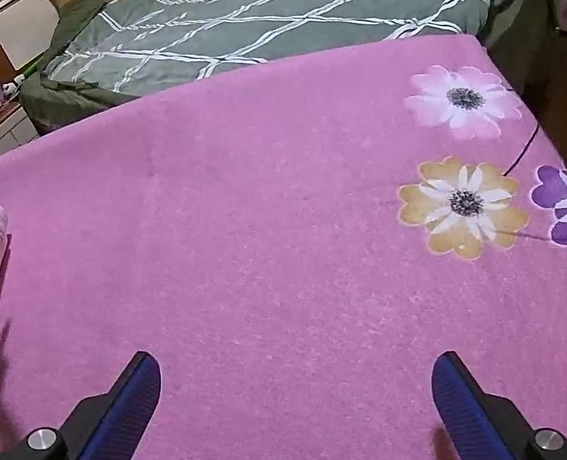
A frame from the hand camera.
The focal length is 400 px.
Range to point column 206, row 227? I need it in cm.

21 centimetres.

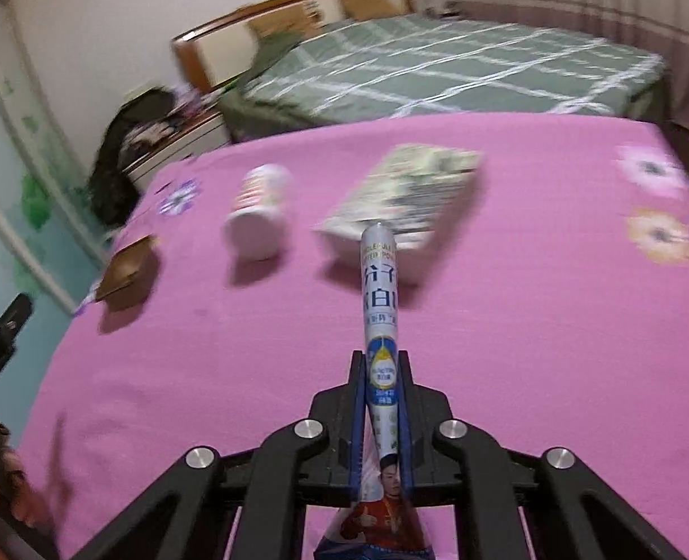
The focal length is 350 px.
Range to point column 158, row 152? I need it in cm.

156 centimetres.

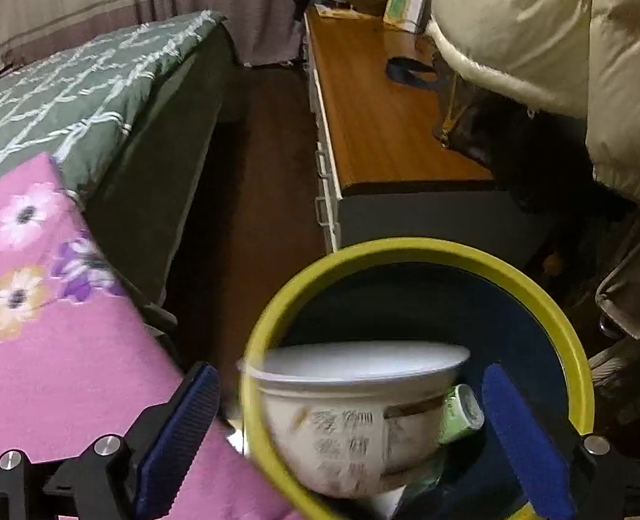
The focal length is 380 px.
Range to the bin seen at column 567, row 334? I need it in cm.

23 centimetres.

